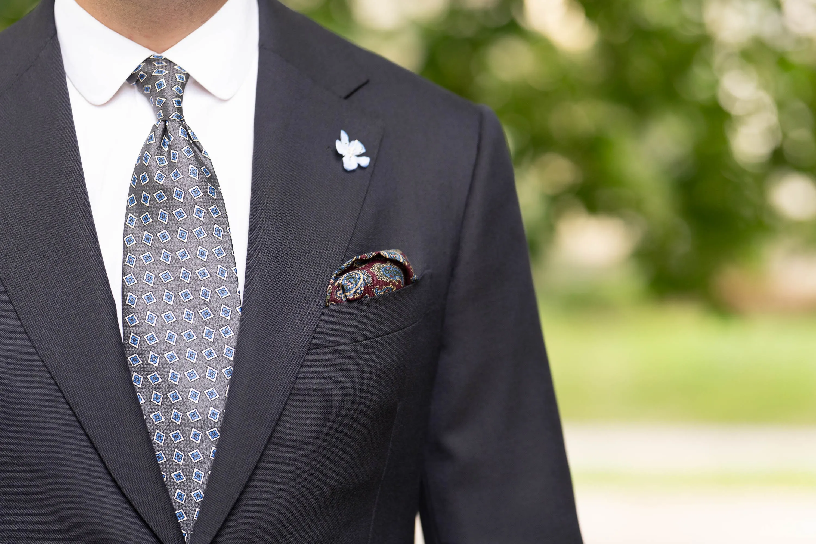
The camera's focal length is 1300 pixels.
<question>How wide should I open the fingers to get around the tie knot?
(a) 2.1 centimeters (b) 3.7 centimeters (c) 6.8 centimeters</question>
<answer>b</answer>
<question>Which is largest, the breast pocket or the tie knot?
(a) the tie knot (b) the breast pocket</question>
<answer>b</answer>
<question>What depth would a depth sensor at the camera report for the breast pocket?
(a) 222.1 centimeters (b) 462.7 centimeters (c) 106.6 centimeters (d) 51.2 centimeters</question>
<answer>c</answer>
